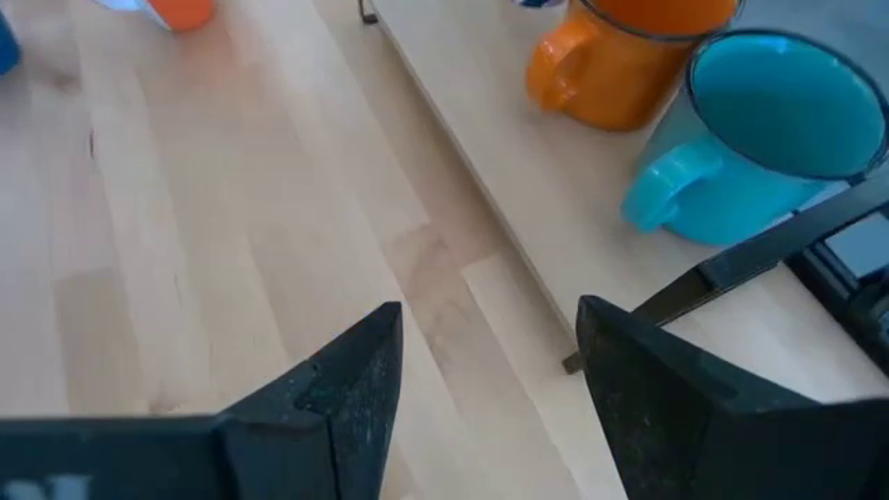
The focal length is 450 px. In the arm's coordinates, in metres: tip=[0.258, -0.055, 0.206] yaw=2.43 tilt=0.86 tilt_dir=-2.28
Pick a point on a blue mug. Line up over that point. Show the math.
Blue mug: at (770, 131)
Going straight down, the gripper lands at: (461, 437)
Offset right in the image ≈ 0.209 m
Offset up in the image ≈ 0.182 m
Image right, in the arm's axes = (cos(yaw), sin(yaw)) = (cos(2.43), sin(2.43)) = (-0.757, 0.653)
Image up, in the arm's axes = (-sin(yaw), cos(yaw)) = (-0.653, -0.757)
Move = offset right × image right + offset up × image up = 0.209 × (-0.757, 0.653) + 0.182 × (-0.653, -0.757) = (-0.277, -0.001) m
Target = tip + move = (0.258, -0.055) + (-0.277, -0.001) = (-0.019, -0.056) m
Length of the move = √((-0.277)² + (-0.001)²) = 0.277 m
Lined up before moving (within 0.02 m)? 0.277 ≥ 0.02, so no
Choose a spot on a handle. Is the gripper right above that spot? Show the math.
Handle: at (563, 46)
Going straight down, the gripper lands at: (461, 437)
Offset right in the image ≈ 0.067 m
Offset up in the image ≈ 0.225 m
Image right, in the arm's axes = (cos(yaw), sin(yaw)) = (cos(2.43), sin(2.43)) = (-0.757, 0.653)
Image up, in the arm's axes = (-sin(yaw), cos(yaw)) = (-0.653, -0.757)
Move = offset right × image right + offset up × image up = 0.067 × (-0.757, 0.653) + 0.225 × (-0.653, -0.757) = (-0.198, -0.127) m
Target = tip + move = (0.258, -0.055) + (-0.198, -0.127) = (0.060, -0.182) m
Length of the move = √((-0.198)² + (-0.127)²) = 0.235 m
Lined up (within 0.02 m)? 0.235 ≥ 0.02, so no
